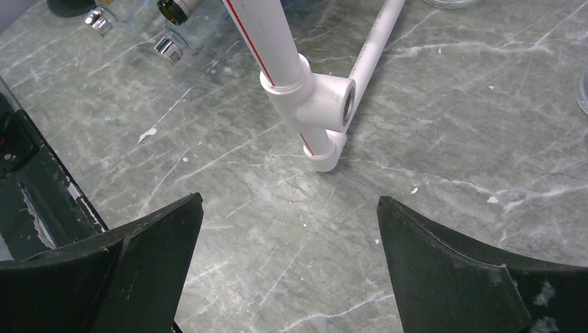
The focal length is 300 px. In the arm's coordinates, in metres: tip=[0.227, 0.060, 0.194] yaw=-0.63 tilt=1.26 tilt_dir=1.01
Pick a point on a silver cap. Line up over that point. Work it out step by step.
Silver cap: pixel (166, 48)
Going straight down, the gripper lands at: (334, 248)
Offset right in the picture ≈ -0.190 m
Offset up in the picture ≈ 0.237 m
Picture right, in the arm's axes = (cos(yaw), sin(yaw)) = (cos(-0.63), sin(-0.63)) = (0.808, -0.589)
Picture up, in the arm's axes = (-sin(yaw), cos(yaw)) = (0.589, 0.808)
Move = offset right × picture right + offset up × picture up = -0.190 × (0.808, -0.589) + 0.237 × (0.589, 0.808) = (-0.014, 0.303) m
New position = tip + move = (0.227, 0.060) + (-0.014, 0.303) = (0.213, 0.363) m
Length of the move = √((-0.014)² + 0.303²) = 0.303 m
Already lined up (within 0.02 m)? 0.303 ≥ 0.02, so no
